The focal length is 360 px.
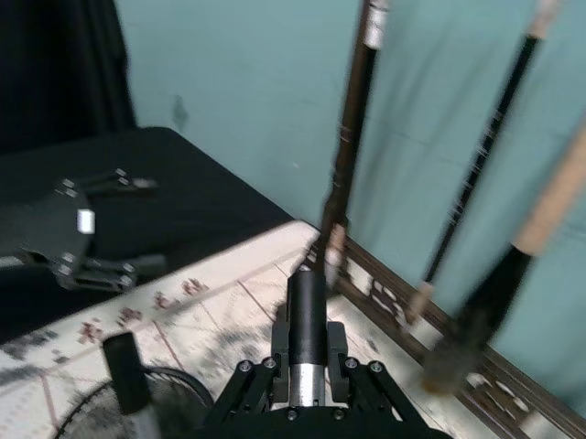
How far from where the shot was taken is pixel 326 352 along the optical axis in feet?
0.51

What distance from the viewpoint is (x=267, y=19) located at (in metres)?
0.54

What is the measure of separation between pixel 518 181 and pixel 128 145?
25.83 inches

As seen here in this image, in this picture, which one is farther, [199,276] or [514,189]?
[199,276]

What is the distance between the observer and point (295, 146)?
1.997ft

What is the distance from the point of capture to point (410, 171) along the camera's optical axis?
422 mm

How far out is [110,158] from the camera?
66.8 cm

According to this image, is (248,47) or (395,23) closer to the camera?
(395,23)

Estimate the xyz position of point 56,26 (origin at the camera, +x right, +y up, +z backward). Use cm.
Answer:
(-50.9, 42.1, -77.6)

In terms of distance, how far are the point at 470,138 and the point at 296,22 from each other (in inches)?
11.82

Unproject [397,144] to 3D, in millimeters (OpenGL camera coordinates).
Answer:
(125, 88, -420)

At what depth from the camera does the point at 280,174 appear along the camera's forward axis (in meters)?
0.67

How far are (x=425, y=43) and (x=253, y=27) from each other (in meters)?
0.32

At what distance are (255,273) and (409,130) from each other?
26.1 cm

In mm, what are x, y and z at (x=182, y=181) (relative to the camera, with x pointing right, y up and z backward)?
(-191, 67, -636)

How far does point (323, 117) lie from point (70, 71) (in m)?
0.67

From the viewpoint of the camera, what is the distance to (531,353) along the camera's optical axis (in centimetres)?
37.3

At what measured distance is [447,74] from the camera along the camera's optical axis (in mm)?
348

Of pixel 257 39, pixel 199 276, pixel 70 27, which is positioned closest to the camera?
pixel 199 276

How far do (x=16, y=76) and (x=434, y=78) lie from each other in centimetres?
84.8

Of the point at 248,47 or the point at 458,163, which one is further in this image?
the point at 248,47

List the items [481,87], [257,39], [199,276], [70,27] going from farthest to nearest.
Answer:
[70,27]
[257,39]
[199,276]
[481,87]

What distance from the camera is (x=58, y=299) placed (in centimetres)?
41.4
